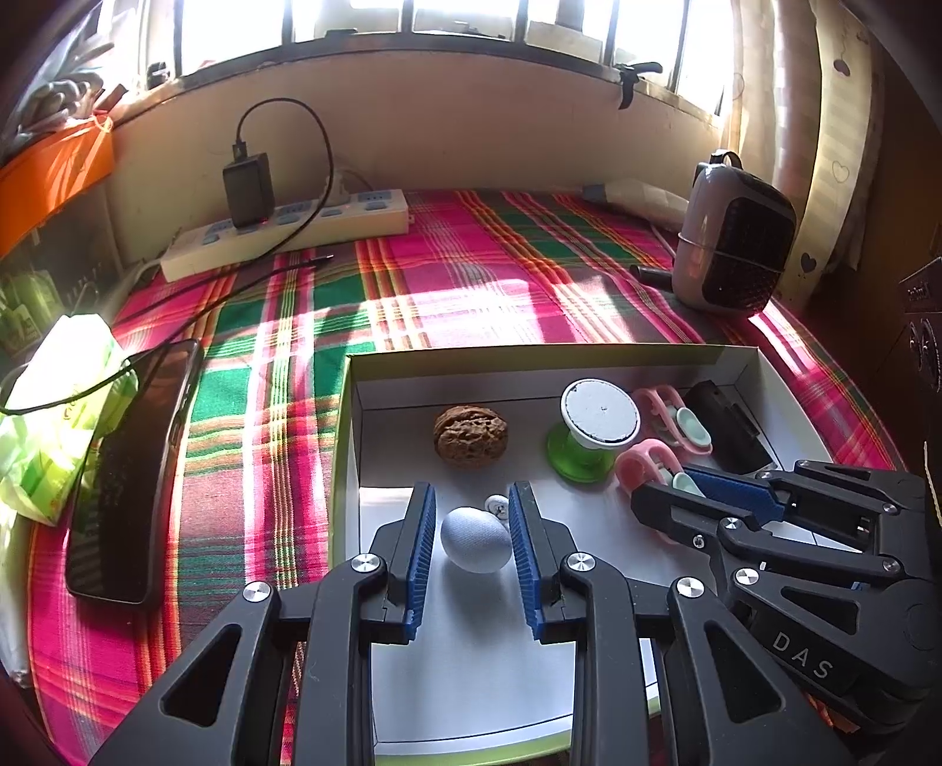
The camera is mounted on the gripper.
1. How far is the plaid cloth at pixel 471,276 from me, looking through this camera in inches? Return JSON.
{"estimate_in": 10.1}
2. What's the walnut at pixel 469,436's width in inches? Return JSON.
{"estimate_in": 1.1}
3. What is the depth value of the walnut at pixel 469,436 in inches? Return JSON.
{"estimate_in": 5.3}
